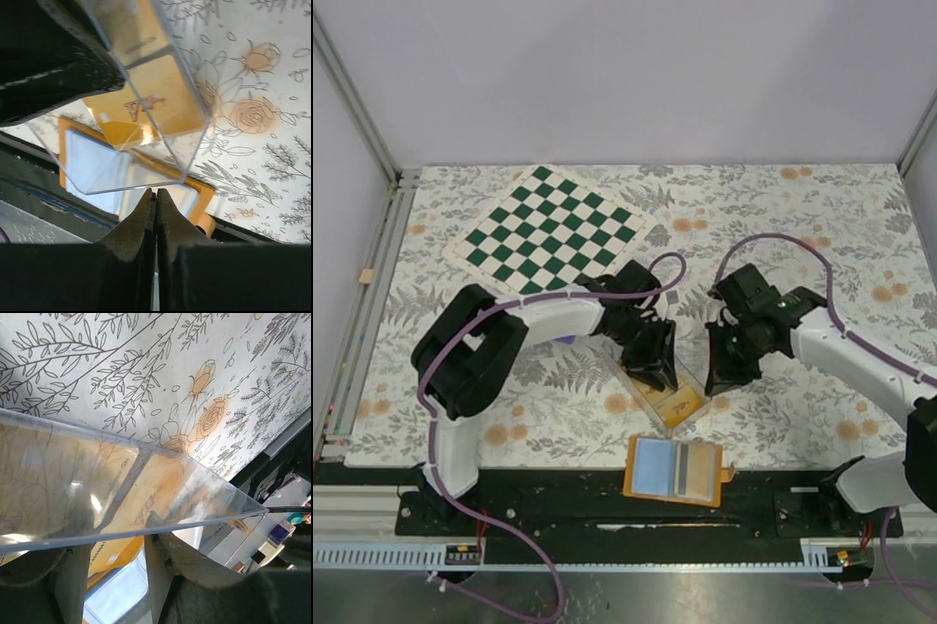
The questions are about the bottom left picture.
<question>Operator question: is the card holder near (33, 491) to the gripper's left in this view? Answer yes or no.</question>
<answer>yes</answer>
